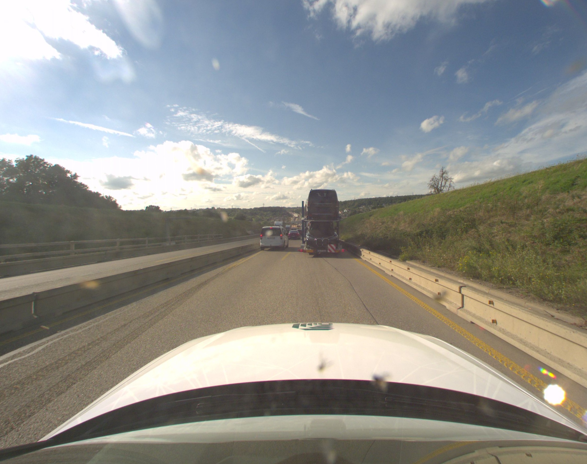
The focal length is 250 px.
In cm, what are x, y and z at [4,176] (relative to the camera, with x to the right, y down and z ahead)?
(-7871, -1498, 7324)

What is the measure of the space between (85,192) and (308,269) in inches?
3823

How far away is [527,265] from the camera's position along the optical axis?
4.81 m

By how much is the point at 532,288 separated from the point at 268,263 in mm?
8859

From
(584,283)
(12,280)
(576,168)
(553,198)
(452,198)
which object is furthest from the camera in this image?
(452,198)

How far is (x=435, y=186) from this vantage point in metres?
73.1

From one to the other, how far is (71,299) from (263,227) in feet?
43.8

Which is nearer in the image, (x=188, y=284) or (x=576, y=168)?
(x=188, y=284)

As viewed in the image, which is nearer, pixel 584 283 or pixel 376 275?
pixel 584 283

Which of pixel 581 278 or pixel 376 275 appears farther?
pixel 376 275

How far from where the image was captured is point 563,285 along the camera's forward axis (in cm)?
405

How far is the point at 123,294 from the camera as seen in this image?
629 centimetres

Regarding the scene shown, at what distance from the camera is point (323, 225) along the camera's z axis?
49.8 ft

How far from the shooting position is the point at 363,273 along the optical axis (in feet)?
27.2

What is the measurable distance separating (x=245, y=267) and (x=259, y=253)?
622 cm

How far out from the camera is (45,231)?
4663 cm

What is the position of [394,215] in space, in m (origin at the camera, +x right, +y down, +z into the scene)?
(14.60, -2.35, 34.59)

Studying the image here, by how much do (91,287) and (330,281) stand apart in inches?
219

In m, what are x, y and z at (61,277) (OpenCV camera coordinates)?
(-7.66, 1.51, 8.81)

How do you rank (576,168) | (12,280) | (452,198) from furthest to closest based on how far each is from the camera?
(452,198) → (576,168) → (12,280)

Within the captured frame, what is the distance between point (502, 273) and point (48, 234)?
62.1 m

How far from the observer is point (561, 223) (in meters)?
8.41

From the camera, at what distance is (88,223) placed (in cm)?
5837
